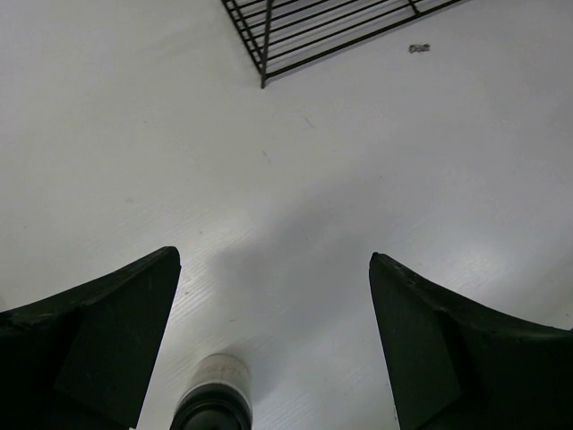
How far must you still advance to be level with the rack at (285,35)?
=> Around 13.6in forward.
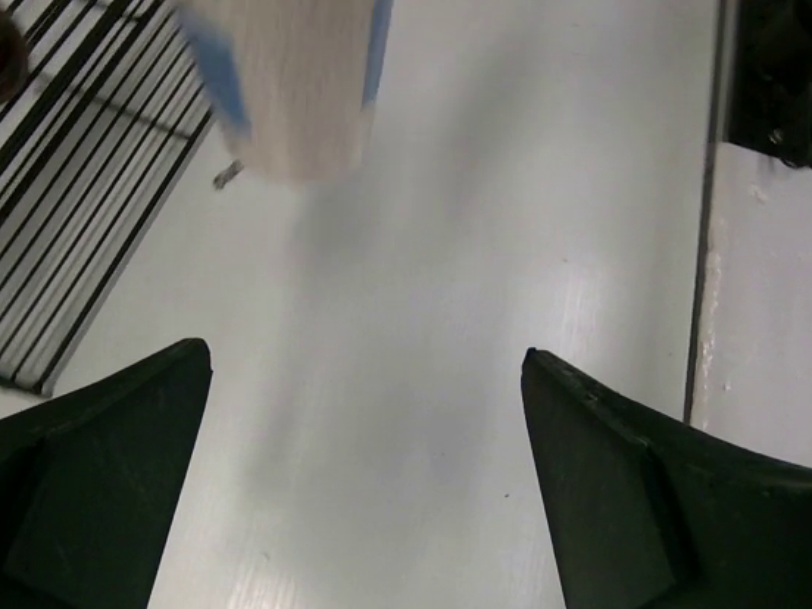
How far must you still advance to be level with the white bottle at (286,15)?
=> Around 1.9in forward.
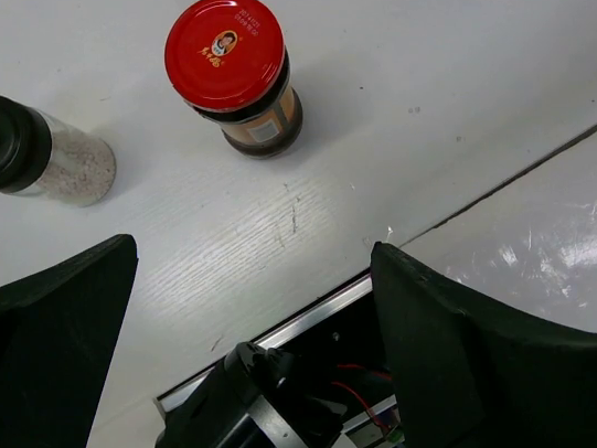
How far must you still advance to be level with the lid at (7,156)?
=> Around 4.3in forward.
